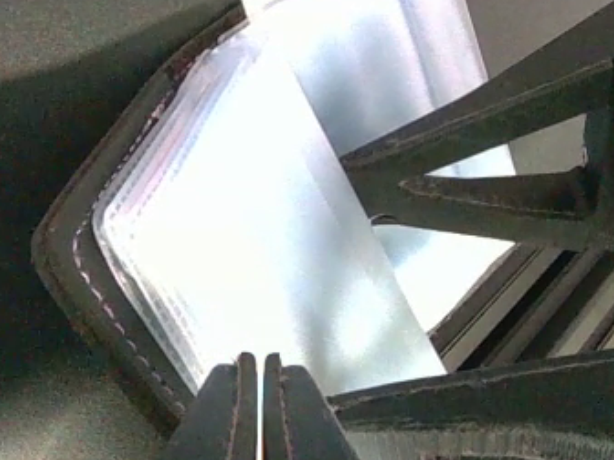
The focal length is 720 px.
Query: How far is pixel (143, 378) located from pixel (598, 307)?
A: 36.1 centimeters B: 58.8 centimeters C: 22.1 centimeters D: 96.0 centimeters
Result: C
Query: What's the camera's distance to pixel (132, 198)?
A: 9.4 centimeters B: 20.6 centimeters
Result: A
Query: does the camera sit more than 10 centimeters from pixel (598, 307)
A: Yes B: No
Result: A
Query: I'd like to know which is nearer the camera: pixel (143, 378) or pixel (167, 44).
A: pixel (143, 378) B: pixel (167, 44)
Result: A
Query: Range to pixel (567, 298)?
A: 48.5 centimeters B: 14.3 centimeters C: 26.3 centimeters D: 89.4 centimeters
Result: C
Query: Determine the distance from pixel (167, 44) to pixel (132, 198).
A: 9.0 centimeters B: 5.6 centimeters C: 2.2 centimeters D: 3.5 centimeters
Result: B
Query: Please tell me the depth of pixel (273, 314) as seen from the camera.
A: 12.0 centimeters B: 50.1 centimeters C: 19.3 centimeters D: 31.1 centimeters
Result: A
